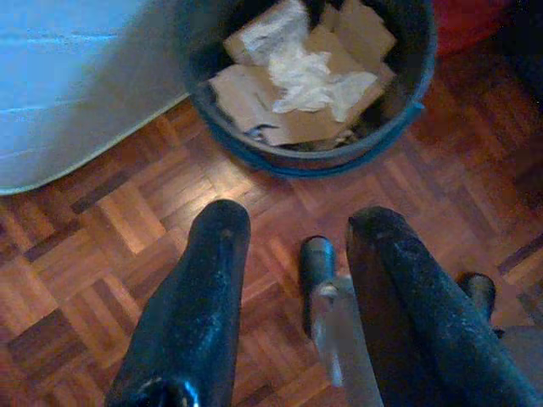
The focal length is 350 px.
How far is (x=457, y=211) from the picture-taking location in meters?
0.626

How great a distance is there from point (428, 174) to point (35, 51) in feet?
1.959

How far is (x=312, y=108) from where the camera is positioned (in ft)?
1.429

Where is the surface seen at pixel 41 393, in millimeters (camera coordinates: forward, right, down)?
(606, -414, 341)

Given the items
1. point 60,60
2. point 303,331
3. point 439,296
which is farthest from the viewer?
point 303,331

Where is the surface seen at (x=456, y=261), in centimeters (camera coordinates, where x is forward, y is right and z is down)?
(62.0, 33.6, 10.9)

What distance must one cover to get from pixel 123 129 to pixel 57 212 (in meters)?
0.201

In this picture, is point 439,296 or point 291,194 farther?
point 291,194

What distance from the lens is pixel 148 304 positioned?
0.210ft

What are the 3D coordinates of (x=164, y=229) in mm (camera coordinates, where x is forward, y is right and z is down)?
(629, -202, 51)

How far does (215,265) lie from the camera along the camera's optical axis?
0.066 meters

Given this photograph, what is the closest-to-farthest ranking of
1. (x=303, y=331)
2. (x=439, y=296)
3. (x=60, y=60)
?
1. (x=439, y=296)
2. (x=60, y=60)
3. (x=303, y=331)

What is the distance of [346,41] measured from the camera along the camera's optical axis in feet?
1.453

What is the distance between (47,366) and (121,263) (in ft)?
0.733

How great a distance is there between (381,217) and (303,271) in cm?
53.7

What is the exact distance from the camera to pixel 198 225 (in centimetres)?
8.4

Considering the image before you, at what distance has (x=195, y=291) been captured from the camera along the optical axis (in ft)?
0.197

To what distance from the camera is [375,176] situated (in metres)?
0.619

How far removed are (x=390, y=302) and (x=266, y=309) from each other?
0.579 meters

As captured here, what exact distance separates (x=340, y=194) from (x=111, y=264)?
0.443m

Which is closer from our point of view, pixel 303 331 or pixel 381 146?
pixel 381 146

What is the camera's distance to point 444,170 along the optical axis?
625 mm
